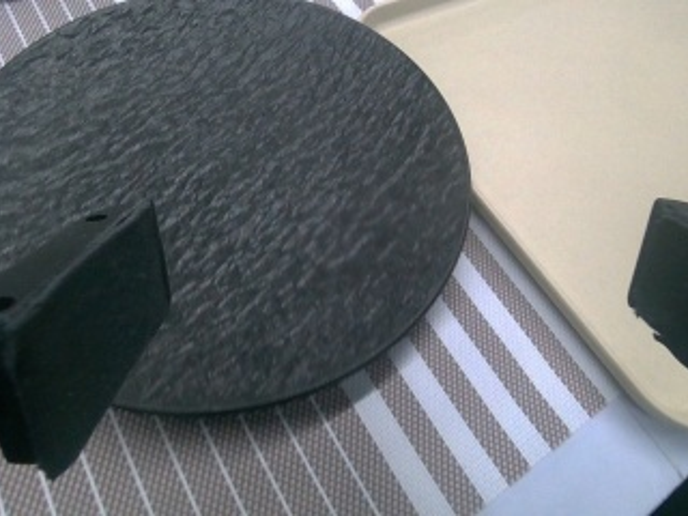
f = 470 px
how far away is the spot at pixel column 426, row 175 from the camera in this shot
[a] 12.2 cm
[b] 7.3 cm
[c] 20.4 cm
[c]
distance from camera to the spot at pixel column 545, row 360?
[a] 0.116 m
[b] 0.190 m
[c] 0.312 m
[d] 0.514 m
[b]
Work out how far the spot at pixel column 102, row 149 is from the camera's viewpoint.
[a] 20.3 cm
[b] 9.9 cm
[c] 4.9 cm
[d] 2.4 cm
[a]
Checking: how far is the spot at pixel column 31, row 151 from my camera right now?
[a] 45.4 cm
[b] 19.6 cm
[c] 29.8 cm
[b]
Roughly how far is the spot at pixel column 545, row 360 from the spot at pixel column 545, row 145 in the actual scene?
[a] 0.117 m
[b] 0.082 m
[a]
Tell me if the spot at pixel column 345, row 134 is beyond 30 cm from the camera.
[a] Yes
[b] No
[b]
